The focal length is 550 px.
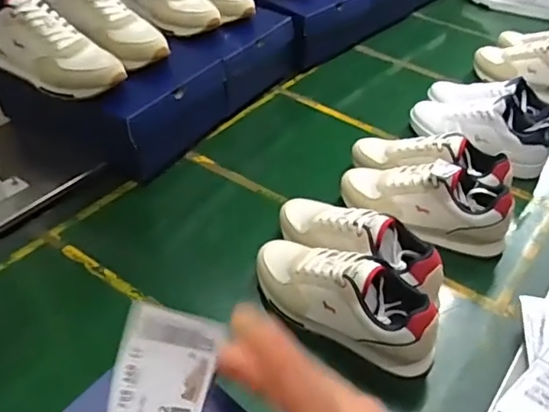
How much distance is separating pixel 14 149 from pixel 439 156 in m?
0.785

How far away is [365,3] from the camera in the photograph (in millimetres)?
1281

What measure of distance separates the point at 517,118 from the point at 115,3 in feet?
2.432

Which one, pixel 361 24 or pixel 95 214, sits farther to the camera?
pixel 361 24

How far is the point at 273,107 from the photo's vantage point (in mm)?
1214

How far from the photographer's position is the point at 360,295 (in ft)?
2.162

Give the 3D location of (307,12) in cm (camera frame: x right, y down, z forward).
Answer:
(7.8, -41.3, 121.9)

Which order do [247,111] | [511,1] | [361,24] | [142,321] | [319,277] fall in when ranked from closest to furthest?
1. [142,321]
2. [319,277]
3. [247,111]
4. [361,24]
5. [511,1]

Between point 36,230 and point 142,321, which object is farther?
point 36,230

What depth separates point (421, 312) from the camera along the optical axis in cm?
61.9

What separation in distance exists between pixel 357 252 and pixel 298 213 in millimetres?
160

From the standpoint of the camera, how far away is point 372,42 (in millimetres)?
1708

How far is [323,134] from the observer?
116.7 cm

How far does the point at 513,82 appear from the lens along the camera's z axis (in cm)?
103.8

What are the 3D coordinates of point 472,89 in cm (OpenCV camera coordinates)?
(40.7, -23.8, 110.1)

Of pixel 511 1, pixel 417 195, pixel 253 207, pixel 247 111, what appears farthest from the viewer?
pixel 511 1

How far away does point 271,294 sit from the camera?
0.756 metres

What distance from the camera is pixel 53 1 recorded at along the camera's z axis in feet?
3.270

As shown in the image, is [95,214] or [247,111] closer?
[95,214]

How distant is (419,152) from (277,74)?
42.0cm

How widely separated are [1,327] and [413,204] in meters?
0.713

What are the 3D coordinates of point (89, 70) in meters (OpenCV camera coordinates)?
(-0.276, -0.203, 0.897)

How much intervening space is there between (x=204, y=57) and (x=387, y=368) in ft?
2.164
